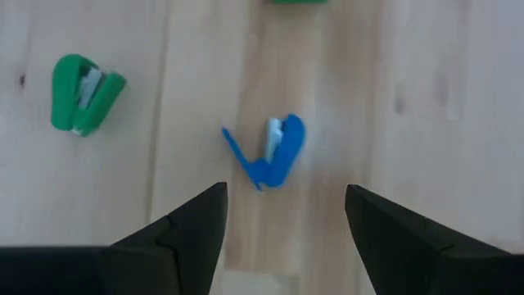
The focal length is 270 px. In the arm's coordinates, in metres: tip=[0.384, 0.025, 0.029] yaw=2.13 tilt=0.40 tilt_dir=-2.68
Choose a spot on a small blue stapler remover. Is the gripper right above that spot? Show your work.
Small blue stapler remover: at (270, 156)
Spot straight below the gripper: (280, 187)
Error right in the picture ≈ -0.004 m
Error up in the picture ≈ 0.016 m
Picture right, in the arm's axes = (cos(yaw), sin(yaw)) = (cos(2.13), sin(2.13)) = (-0.531, 0.848)
Picture up, in the arm's axes = (-sin(yaw), cos(yaw)) = (-0.848, -0.531)
Move = error right × picture right + error up × picture up = -0.004 × (-0.531, 0.848) + 0.016 × (-0.848, -0.531) = (-0.011, -0.012) m
Target = tip + move = (0.384, 0.025) + (-0.011, -0.012) = (0.373, 0.013) m
Distance to move = √((-0.011)² + (-0.012)²) = 0.016 m
Lined up (within 0.02 m)? 0.016 < 0.02, so yes
